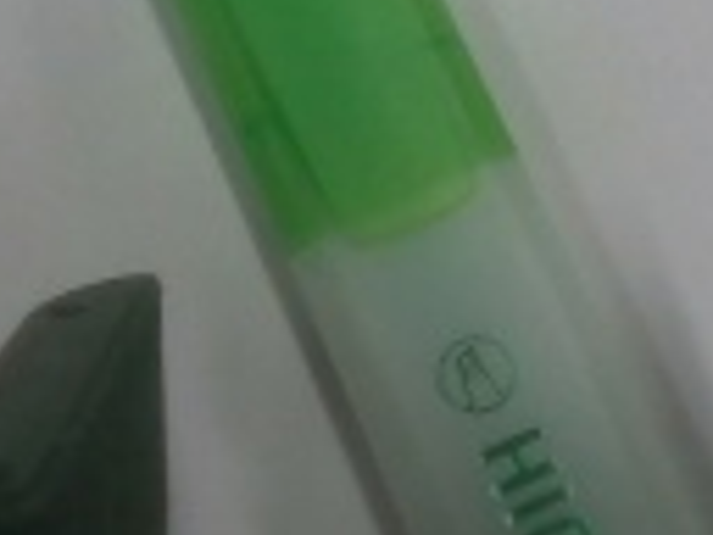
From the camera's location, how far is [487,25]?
0.127 meters

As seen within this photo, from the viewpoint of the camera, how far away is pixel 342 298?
0.112 m

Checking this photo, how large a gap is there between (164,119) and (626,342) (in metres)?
0.053

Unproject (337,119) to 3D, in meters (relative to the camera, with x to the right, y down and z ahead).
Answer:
(-0.002, -0.014, 0.112)

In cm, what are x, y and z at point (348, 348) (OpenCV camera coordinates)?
(-0.1, 0.8, 11.3)

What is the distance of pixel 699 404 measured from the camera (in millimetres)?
122

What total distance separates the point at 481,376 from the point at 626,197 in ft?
0.093

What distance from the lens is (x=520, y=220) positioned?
11.2 cm

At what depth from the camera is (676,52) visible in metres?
0.126

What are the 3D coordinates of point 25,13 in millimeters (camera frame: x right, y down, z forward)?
(-35, -27, 128)

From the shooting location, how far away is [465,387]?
0.357 ft

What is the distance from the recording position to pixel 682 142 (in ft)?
0.410

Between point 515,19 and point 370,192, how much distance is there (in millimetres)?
29

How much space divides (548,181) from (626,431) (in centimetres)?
2.9

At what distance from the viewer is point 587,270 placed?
12.4cm

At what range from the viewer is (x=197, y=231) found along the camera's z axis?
125 millimetres
